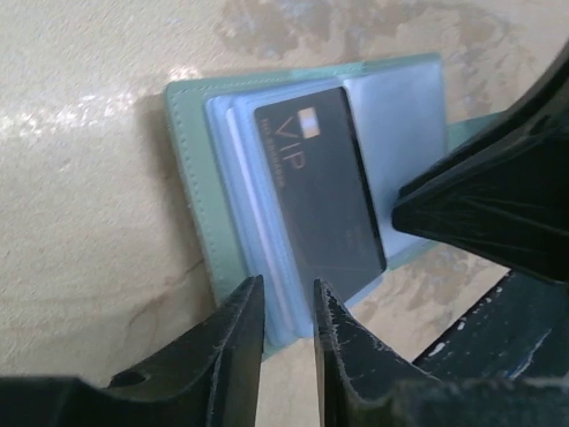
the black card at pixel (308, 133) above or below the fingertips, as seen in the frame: above
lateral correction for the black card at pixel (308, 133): right 0.007 meters
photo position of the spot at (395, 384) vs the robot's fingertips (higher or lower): lower
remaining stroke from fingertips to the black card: 0.059 meters
